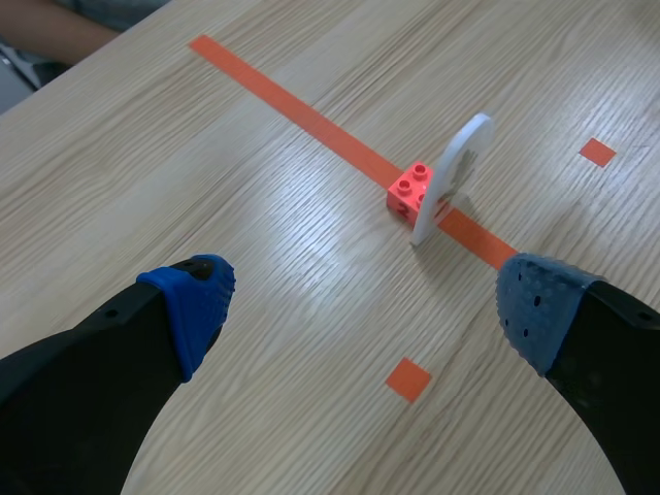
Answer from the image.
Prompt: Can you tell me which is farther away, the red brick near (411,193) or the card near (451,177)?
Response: the red brick

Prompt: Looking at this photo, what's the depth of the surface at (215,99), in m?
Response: 0.33 m

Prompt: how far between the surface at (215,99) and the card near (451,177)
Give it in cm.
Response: 22 cm

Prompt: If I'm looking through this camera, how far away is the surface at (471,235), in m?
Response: 0.27 m

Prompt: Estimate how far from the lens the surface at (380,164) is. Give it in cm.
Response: 30 cm

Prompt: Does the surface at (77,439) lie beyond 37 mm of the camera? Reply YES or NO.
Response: YES

